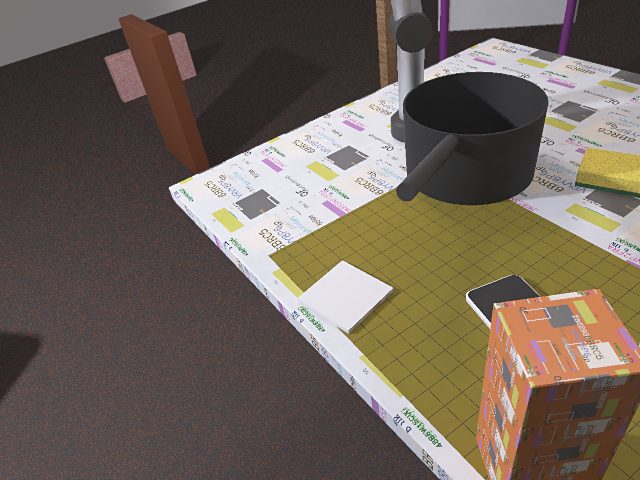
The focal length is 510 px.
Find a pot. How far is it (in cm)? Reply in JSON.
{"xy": [473, 157], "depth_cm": 67.9}
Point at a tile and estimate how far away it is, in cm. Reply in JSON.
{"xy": [345, 296], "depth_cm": 62.2}
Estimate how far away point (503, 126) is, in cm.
82.8
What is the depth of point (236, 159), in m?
0.921
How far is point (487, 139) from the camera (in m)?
0.659
